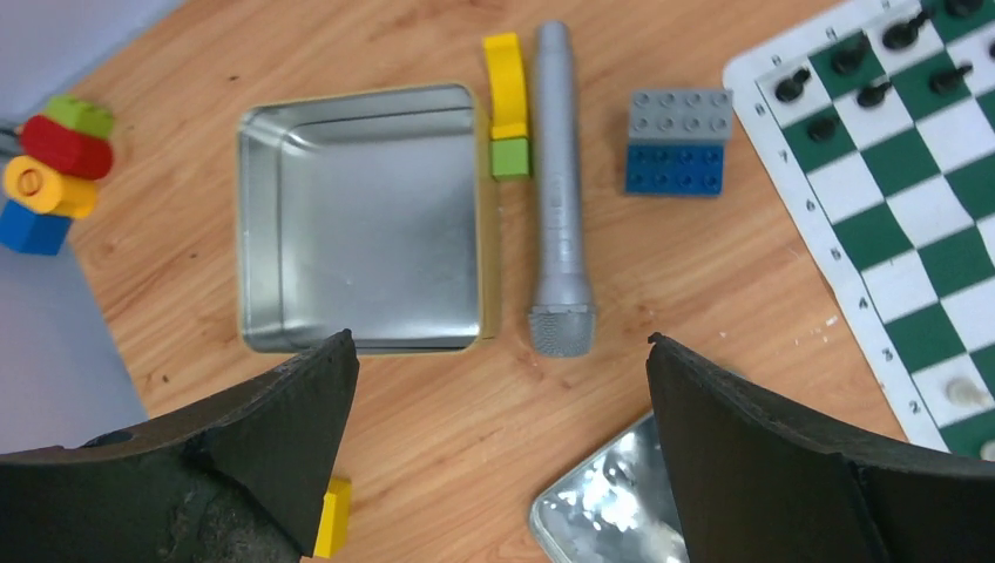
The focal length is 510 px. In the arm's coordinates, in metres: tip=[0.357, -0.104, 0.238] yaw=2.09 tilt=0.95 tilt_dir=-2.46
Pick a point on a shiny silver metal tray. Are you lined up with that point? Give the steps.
Shiny silver metal tray: pixel (367, 208)
Where the gripper would land, going straight down: (564, 325)
Error right in the picture ≈ -0.160 m
Error up in the picture ≈ 0.088 m
Picture right, in the arm's axes = (cos(yaw), sin(yaw)) = (cos(2.09), sin(2.09)) = (-0.496, 0.868)
Picture up, in the arm's axes = (-sin(yaw), cos(yaw)) = (-0.868, -0.496)
Move = error right · picture right + error up · picture up = -0.160 · (-0.496, 0.868) + 0.088 · (-0.868, -0.496) = (0.003, -0.183) m
Target = tip + move = (0.357, -0.104) + (0.003, -0.183) = (0.360, -0.287) m
Length of the move = √(0.003² + (-0.183)²) = 0.183 m
Lined up (within 0.02 m)? 0.183 ≥ 0.02, so no
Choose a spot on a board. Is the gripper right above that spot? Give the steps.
Board: pixel (886, 188)
Where the gripper would land, going straight down: (564, 325)
Error right in the picture ≈ 0.209 m
Error up in the picture ≈ 0.095 m
Picture right, in the arm's axes = (cos(yaw), sin(yaw)) = (cos(2.09), sin(2.09)) = (-0.496, 0.868)
Picture up, in the arm's axes = (-sin(yaw), cos(yaw)) = (-0.868, -0.496)
Move = error right · picture right + error up · picture up = 0.209 · (-0.496, 0.868) + 0.095 · (-0.868, -0.496) = (-0.186, 0.134) m
Target = tip + move = (0.357, -0.104) + (-0.186, 0.134) = (0.171, 0.030) m
Length of the move = √((-0.186)² + 0.134²) = 0.229 m
Lined up (within 0.02 m)? 0.229 ≥ 0.02, so no
